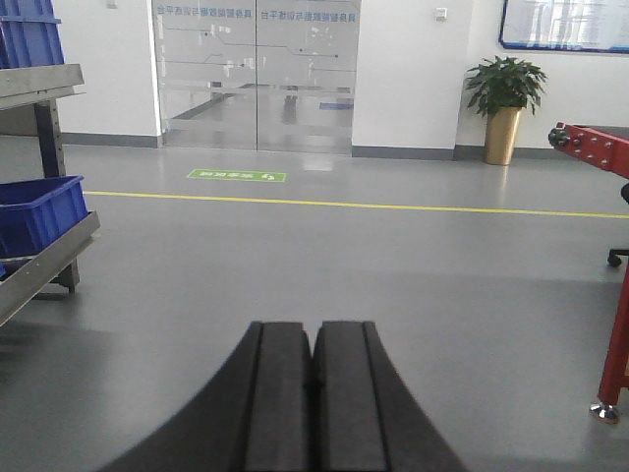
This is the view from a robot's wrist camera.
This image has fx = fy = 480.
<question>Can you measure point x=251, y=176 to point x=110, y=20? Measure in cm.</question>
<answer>187.0 cm</answer>
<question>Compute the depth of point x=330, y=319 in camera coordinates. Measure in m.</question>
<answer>1.847 m</answer>
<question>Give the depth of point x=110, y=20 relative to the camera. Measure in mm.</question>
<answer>4113 mm</answer>
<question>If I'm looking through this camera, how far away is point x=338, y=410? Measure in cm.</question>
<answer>9.1 cm</answer>
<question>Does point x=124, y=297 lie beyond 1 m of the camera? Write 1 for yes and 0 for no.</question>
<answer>1</answer>
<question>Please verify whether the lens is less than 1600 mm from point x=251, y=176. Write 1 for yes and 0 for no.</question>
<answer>0</answer>
